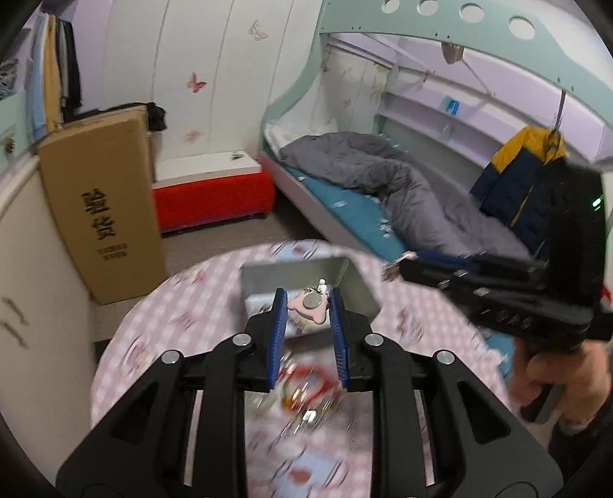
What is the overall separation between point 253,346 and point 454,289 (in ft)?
0.38

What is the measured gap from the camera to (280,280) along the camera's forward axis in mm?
293

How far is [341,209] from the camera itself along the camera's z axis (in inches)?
43.35

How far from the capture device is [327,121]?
1.76 meters

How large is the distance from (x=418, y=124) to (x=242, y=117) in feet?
4.61

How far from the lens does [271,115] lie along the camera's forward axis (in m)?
1.48

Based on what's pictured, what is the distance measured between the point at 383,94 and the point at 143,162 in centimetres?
205.4

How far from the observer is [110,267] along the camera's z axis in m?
0.76

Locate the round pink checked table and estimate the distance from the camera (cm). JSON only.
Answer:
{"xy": [161, 329], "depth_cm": 23.0}

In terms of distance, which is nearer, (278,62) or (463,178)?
(278,62)

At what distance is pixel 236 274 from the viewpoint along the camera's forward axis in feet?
1.07

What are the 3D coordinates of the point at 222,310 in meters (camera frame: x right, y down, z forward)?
(-0.109, 0.094, 0.275)

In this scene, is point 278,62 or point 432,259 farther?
point 278,62

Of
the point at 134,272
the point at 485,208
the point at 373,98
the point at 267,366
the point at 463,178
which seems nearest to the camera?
the point at 267,366

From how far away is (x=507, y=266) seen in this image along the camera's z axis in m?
0.14

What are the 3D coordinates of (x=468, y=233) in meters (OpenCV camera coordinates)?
(0.804, -0.015, 0.992)

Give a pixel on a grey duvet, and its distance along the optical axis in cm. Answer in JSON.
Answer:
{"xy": [383, 179], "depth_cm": 117.3}

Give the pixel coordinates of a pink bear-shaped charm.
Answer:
[309,305]

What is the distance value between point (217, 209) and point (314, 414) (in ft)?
4.31

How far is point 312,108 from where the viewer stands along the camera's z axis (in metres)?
1.62

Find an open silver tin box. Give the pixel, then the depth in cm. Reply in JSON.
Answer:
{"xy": [356, 283], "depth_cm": 29.3}
